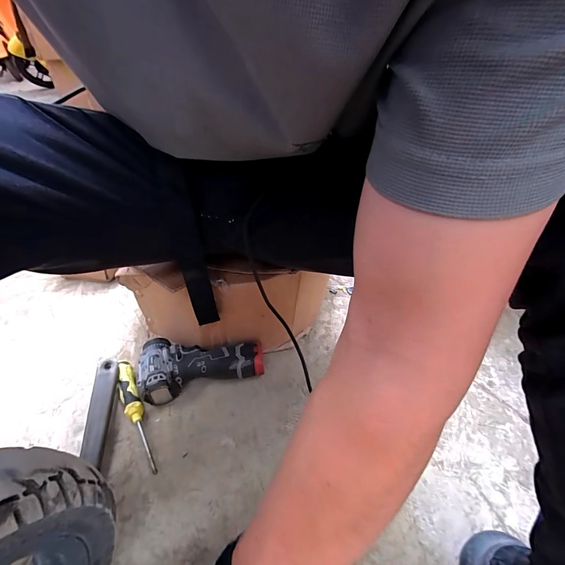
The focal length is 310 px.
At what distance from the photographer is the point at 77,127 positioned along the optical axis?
295 millimetres

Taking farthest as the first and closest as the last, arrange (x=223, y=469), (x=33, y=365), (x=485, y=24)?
(x=33, y=365) → (x=223, y=469) → (x=485, y=24)

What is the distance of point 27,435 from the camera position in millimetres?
463

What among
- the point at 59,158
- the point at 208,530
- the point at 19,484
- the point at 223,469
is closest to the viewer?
the point at 19,484

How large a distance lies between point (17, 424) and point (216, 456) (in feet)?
1.045

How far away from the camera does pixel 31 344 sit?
59.2 cm

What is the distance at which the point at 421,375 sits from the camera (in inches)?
5.46

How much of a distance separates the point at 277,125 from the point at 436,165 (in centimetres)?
10.9

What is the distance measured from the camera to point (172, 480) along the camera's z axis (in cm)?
41.3

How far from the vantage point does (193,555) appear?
1.170 ft

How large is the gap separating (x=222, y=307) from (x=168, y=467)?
0.232 metres

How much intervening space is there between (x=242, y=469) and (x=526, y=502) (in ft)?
1.195

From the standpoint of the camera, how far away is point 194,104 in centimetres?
19.9

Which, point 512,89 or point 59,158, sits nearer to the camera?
point 512,89

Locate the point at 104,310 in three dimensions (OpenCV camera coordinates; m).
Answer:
(-0.385, 0.059, 0.664)

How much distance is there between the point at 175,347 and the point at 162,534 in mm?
250

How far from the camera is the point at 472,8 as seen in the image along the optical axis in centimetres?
10.7

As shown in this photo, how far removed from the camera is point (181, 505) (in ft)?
1.287

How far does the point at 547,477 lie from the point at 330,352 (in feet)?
1.165

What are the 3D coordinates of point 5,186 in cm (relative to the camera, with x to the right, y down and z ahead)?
(-21.6, -7.5, 23.9)

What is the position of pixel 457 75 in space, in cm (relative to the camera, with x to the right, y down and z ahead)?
(6.3, -7.5, 11.1)

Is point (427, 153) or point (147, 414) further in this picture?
point (147, 414)

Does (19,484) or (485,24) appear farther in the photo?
(19,484)
